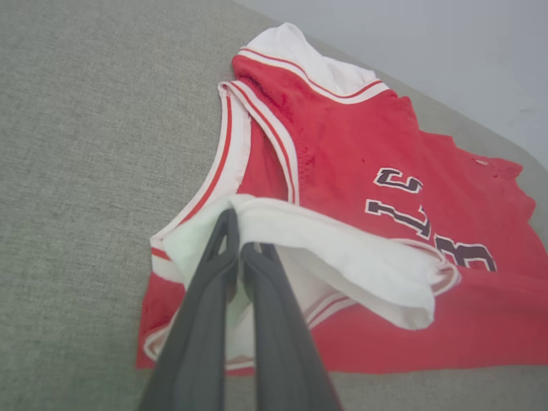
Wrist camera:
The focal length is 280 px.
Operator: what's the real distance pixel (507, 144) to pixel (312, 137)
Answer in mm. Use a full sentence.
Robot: Measured in 3D, the distance from pixel (507, 144) to pixel (312, 137) is 456 mm.
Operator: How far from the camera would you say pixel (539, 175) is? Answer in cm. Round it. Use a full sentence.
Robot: The camera is separated from pixel (539, 175) by 49 cm.
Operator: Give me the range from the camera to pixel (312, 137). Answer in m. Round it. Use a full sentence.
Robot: Pixel (312, 137) appears at a camera distance of 0.23 m.
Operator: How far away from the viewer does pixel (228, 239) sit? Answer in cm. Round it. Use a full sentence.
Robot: The estimated depth of pixel (228, 239) from the camera is 9 cm.
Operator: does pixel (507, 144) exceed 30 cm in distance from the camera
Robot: Yes.
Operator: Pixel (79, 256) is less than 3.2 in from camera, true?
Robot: No.
